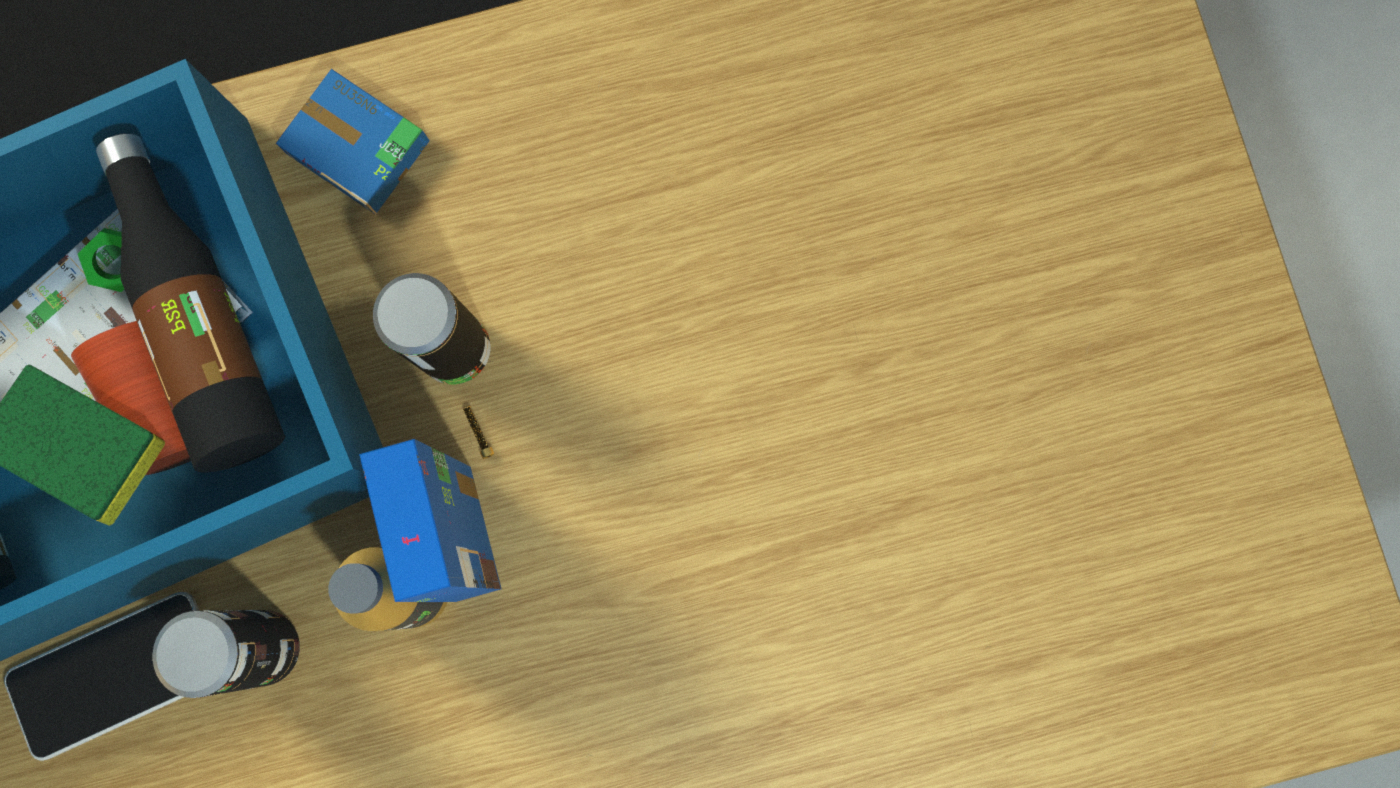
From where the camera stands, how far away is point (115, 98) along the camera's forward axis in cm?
95.4

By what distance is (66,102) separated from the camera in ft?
5.365

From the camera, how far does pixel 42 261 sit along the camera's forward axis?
1.061m

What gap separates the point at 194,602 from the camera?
1.019 metres

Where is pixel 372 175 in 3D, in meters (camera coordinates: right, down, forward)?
(-0.236, -0.158, 1.037)

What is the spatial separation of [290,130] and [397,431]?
0.233 meters

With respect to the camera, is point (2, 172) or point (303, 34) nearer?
point (2, 172)

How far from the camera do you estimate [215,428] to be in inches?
35.61

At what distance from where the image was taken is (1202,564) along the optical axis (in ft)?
3.294

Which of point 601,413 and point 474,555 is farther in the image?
point 601,413

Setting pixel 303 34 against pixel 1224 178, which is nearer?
pixel 1224 178

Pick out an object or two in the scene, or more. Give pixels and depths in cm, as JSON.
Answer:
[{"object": "box", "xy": [429, 524], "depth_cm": 84.8}, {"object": "can", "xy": [224, 651], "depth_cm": 88.5}]

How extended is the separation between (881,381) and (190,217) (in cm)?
52.2

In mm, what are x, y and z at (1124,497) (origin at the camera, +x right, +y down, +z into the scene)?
(299, 73, 1013)

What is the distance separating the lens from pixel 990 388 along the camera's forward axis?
1.027m

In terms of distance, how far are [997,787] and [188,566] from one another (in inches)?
22.69

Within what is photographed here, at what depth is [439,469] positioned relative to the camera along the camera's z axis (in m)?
0.909

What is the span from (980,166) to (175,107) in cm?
57.0
